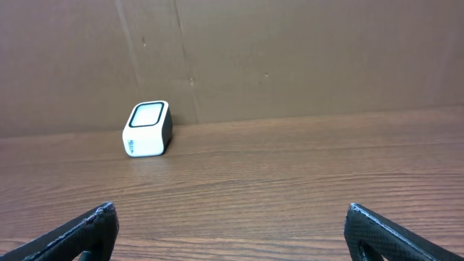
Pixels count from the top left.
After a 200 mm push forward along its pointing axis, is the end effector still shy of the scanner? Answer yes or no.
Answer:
yes
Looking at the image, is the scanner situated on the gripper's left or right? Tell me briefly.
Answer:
Confirmed: left.
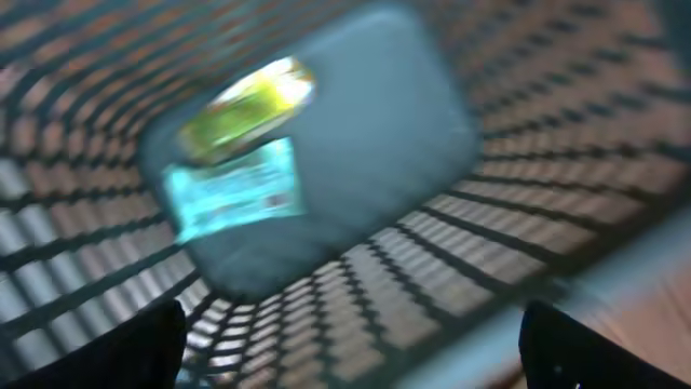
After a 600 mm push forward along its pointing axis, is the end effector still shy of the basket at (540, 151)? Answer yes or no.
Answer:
no
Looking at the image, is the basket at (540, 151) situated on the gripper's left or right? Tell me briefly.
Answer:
Confirmed: right.
